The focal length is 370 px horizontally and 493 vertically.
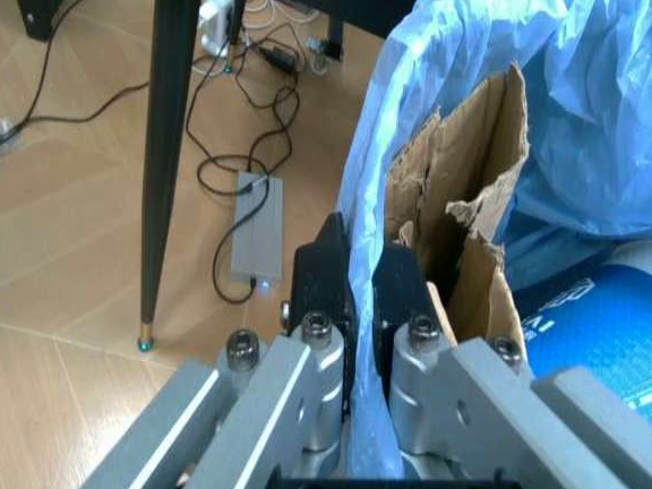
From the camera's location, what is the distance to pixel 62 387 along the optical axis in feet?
2.480

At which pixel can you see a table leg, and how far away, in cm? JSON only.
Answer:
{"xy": [169, 131], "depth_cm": 47.7}

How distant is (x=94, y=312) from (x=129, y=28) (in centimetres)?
78.5

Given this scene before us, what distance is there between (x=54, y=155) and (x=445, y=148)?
1129 mm

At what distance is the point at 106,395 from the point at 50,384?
0.366ft

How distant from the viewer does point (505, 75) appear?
14.7cm

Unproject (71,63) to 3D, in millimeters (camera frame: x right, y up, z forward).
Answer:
(-778, 414, 1094)

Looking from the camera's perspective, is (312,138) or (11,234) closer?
(11,234)

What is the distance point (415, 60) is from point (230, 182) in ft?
3.411

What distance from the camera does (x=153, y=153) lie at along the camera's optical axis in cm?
49.7

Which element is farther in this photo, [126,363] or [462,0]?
[126,363]

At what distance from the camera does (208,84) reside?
1.230 m

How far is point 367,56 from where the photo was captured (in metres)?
1.569

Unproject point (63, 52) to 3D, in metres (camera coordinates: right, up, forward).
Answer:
(-0.810, 0.444, 1.103)

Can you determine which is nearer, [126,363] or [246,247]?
[126,363]

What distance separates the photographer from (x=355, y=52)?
5.102 feet

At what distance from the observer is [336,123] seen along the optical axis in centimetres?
133.9

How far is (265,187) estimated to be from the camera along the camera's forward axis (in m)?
1.075
